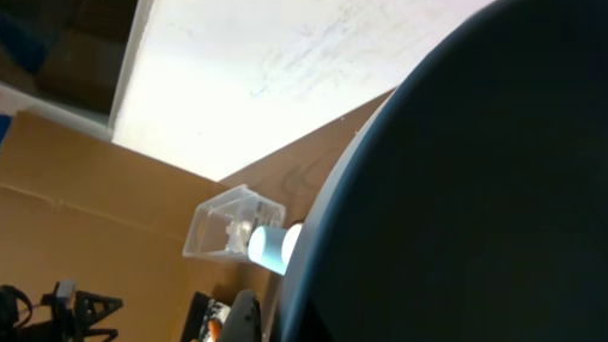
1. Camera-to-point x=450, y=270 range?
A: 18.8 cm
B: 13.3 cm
B
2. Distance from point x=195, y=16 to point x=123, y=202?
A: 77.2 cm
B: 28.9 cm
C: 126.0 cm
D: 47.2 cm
A
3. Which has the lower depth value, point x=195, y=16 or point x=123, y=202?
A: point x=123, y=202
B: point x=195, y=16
B
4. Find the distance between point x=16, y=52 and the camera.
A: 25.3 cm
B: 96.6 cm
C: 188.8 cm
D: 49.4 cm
B
